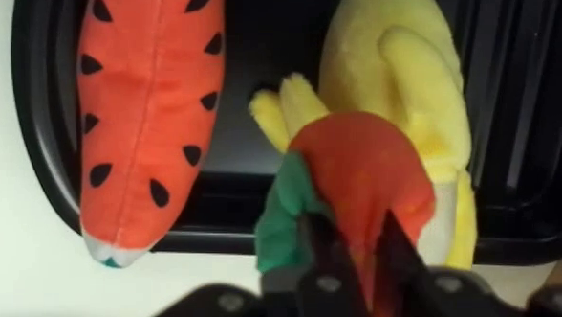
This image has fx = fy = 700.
Out of the watermelon @ [151, 77] and the point at [262, 203], which one is the farther away?

point at [262, 203]

What depth does the camera see the point at [341, 44] at? I need it in centimeters.

25.8

The banana @ [393, 43] vs the point at [213, 155]: is the first one nearer the camera?

yes

ok so the point at [267, 174] and the point at [458, 238], which one is further away from the camera in this shot

point at [267, 174]

What distance separates the point at [547, 281] from the camera? I need it in centimeters.

34.6

Give me the direct distance from the banana @ [393, 43] to the watermelon @ [151, 77]. I need it in centimeters.

8.4

